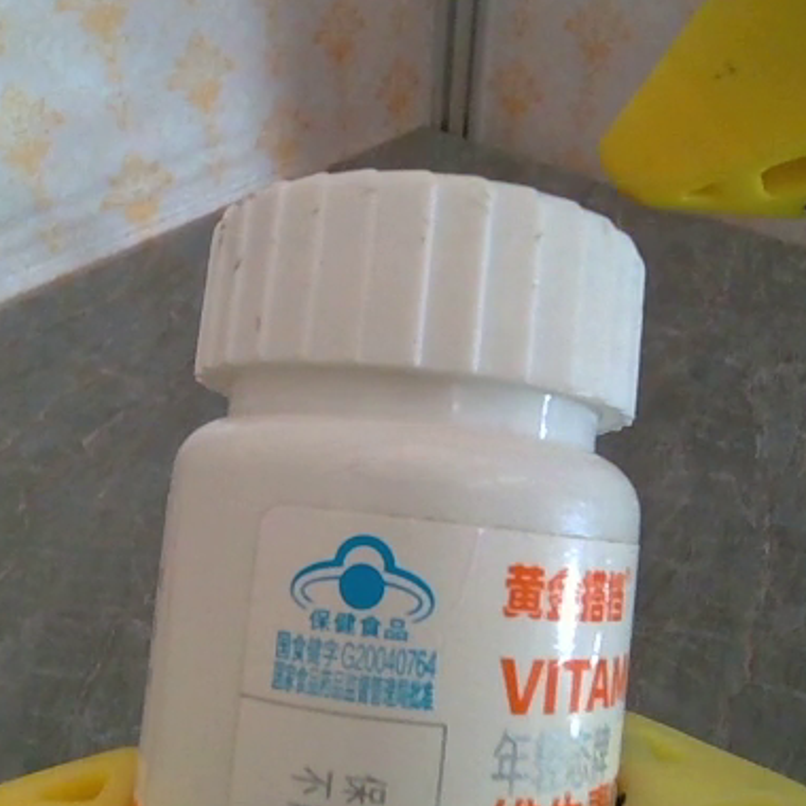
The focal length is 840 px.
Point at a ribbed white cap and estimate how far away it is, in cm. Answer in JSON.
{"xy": [416, 270], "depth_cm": 6.6}
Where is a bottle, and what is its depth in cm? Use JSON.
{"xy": [384, 720], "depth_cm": 6.3}
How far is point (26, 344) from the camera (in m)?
0.51
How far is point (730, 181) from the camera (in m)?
0.14
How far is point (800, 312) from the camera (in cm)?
52.9
